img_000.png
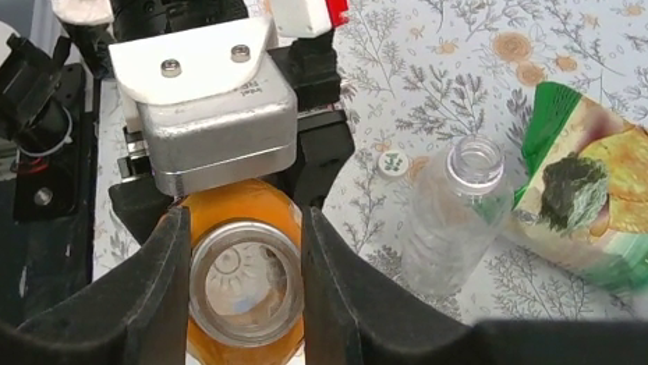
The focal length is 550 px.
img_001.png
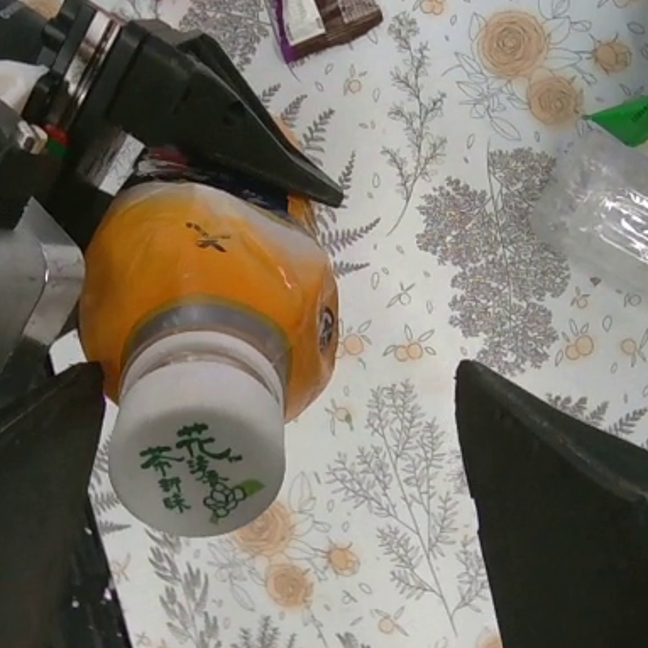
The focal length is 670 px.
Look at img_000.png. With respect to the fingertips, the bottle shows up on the right side of the frame.
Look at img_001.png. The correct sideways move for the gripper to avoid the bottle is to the right.
